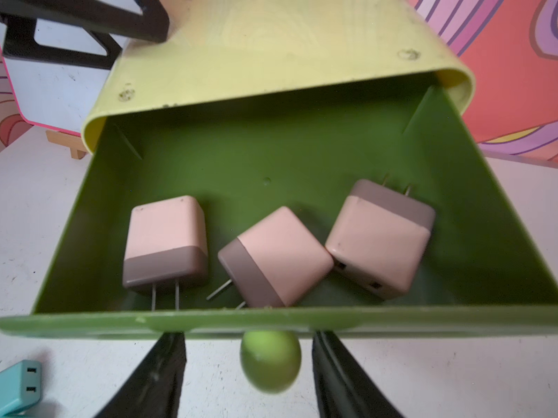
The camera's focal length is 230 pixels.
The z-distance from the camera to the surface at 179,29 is 15.1 cm.
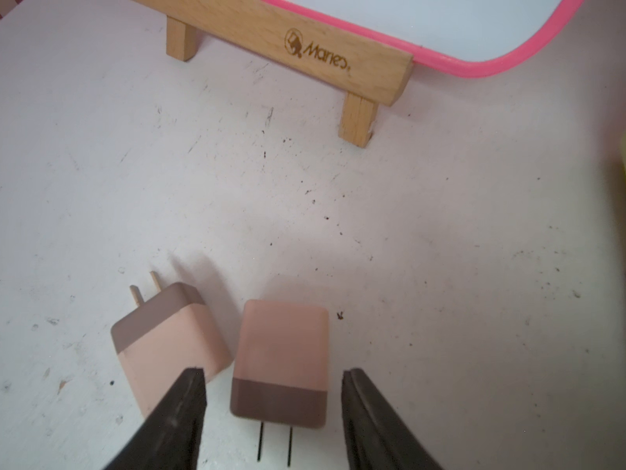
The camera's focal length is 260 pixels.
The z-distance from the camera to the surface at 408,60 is 11.6 cm.
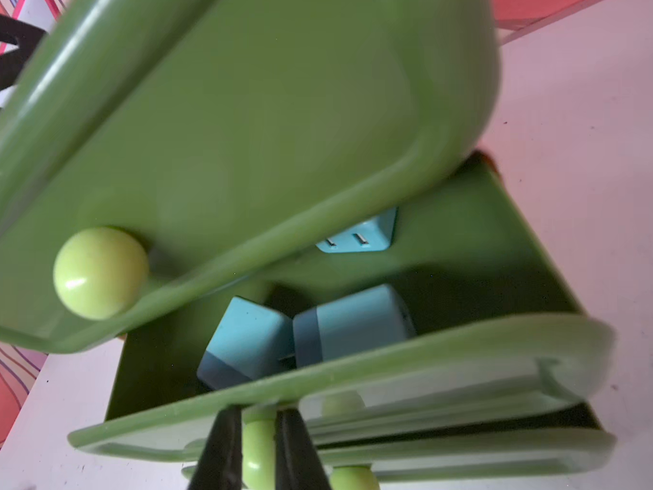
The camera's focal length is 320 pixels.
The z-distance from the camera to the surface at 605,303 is 19.5 cm.
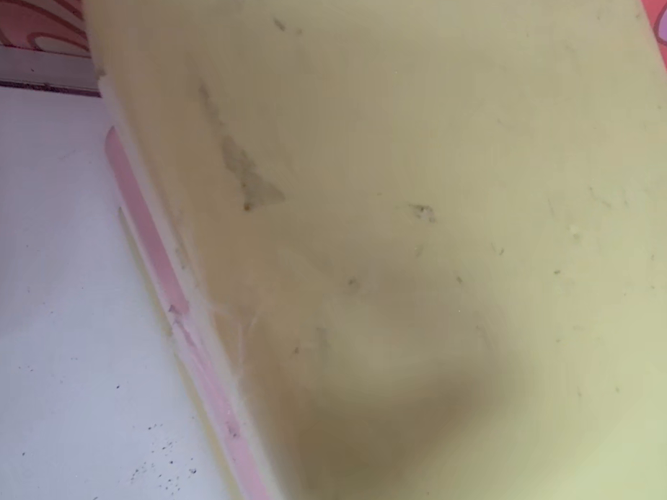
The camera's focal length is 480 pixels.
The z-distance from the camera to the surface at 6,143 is 32.1 cm.
